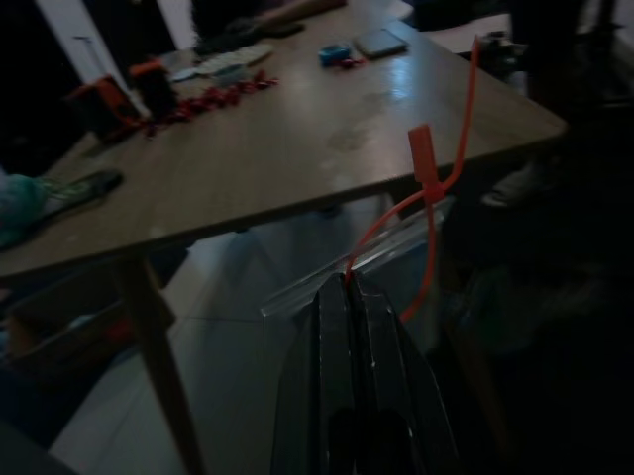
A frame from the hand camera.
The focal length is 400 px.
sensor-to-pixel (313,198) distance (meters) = 0.369
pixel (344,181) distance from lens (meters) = 0.378
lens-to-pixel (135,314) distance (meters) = 0.595
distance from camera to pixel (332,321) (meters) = 0.084
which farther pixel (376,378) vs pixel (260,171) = pixel (260,171)
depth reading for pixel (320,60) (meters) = 0.723
